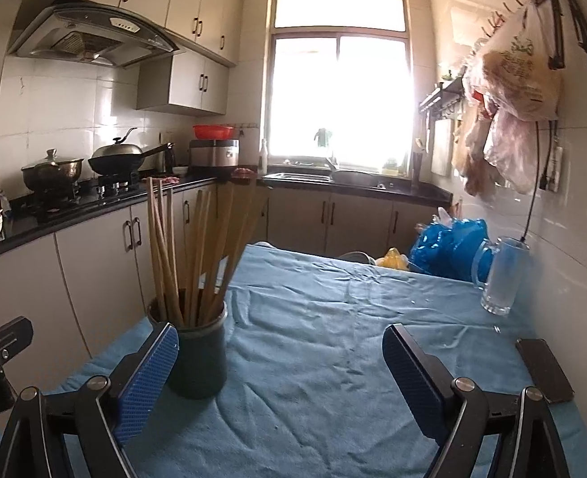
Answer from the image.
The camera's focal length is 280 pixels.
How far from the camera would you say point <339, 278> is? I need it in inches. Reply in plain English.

Point <339, 278> is at a depth of 22.5 inches.

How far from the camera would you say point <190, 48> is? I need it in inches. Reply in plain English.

Point <190, 48> is at a depth of 56.2 inches.

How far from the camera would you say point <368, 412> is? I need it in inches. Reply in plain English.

Point <368, 412> is at a depth of 9.9 inches.

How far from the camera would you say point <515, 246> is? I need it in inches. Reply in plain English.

Point <515, 246> is at a depth of 16.7 inches.

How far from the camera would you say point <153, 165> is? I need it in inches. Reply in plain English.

Point <153, 165> is at a depth of 68.4 inches.

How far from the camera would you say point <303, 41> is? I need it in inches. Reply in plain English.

Point <303, 41> is at a depth of 74.0 inches.

